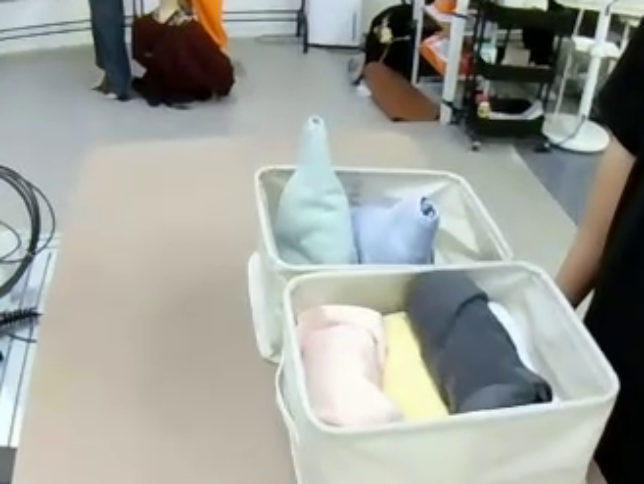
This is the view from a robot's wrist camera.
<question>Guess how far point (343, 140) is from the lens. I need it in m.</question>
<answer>1.28 meters.</answer>
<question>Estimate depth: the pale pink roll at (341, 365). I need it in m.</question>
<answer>0.65 meters.</answer>
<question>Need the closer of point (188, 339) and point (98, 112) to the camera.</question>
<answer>Point (188, 339).</answer>
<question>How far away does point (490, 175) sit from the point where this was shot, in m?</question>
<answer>3.07 meters.</answer>
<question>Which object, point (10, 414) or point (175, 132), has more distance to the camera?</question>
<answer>Point (175, 132).</answer>
